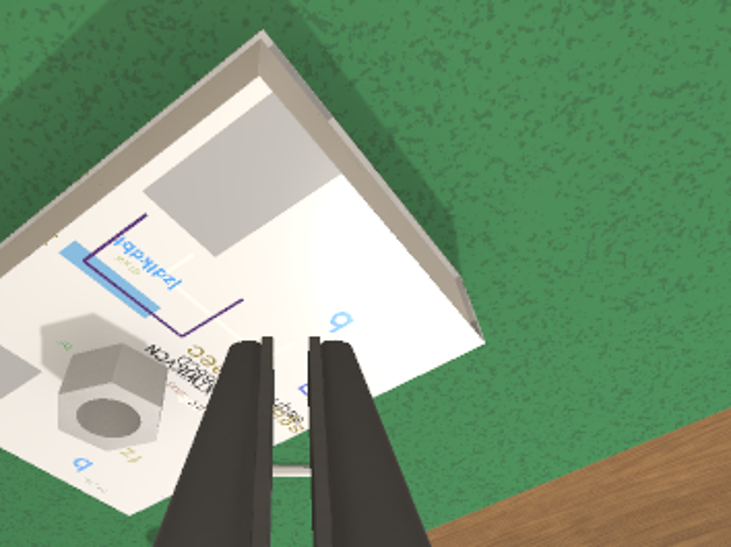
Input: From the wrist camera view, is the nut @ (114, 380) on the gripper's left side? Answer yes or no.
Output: Yes
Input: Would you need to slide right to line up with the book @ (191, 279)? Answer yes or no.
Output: No
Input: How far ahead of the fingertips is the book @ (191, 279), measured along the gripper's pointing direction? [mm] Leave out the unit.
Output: 64
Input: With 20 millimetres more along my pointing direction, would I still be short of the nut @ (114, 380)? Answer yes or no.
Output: Yes
